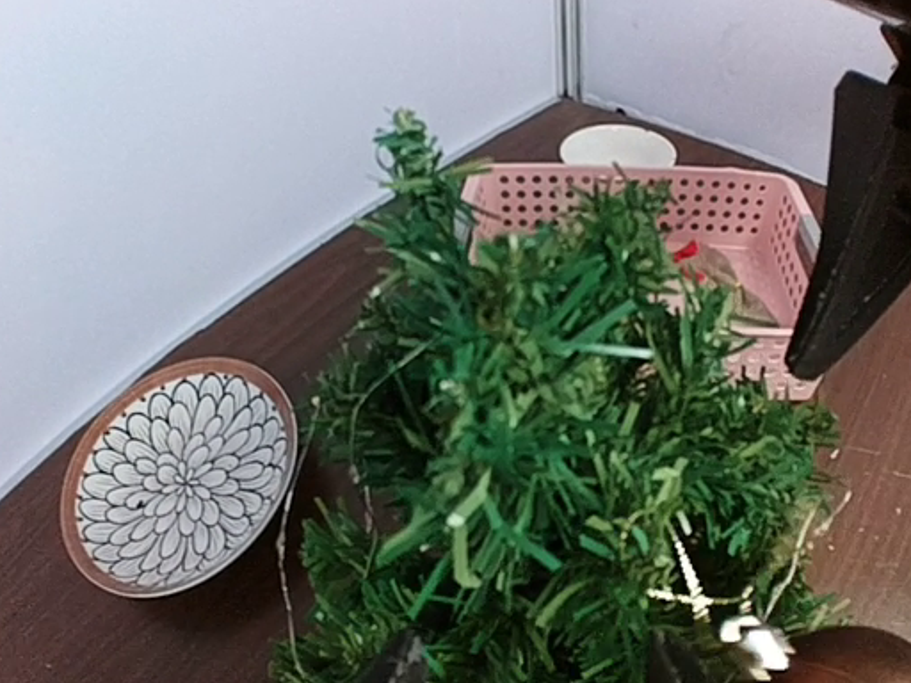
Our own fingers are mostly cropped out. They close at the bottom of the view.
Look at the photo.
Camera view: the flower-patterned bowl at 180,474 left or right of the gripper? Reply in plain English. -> To bring the tool in line with the flower-patterned bowl at 180,474, nudge it left.
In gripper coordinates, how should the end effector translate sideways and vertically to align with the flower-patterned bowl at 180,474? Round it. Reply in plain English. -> Aligning the claw with the flower-patterned bowl at 180,474 in the end effector's frame takes 27 cm to the left and 16 cm down.
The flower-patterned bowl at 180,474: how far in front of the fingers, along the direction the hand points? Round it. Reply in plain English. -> The approach-axis offset between the TCP and the flower-patterned bowl at 180,474 is 26 cm.
